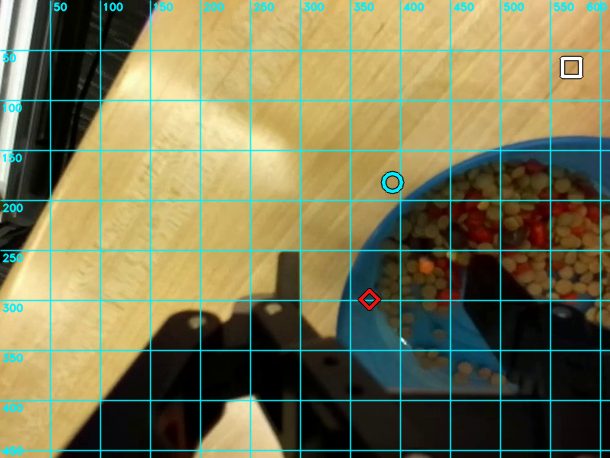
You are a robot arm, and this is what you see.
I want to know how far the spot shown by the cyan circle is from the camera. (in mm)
174 millimeters
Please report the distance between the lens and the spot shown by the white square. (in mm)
156 millimeters
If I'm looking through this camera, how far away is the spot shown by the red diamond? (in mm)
165 millimeters
